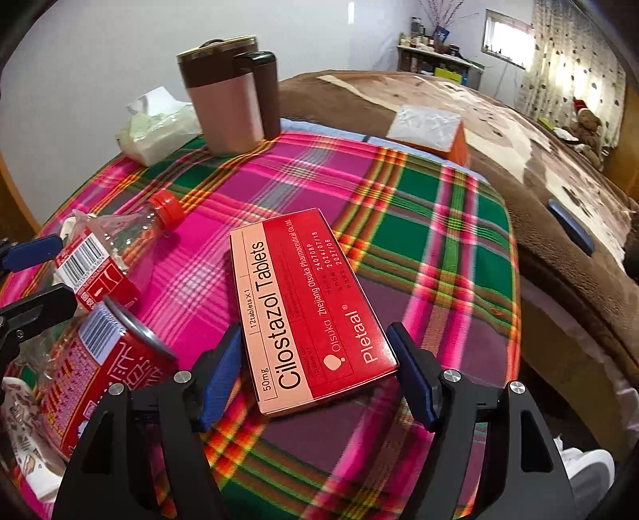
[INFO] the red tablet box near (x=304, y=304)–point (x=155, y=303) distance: 4 inches
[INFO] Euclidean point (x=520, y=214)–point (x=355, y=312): 14 inches
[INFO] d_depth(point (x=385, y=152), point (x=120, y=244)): 5 inches
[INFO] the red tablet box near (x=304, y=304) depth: 4 inches
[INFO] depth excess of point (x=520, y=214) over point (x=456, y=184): 3 inches
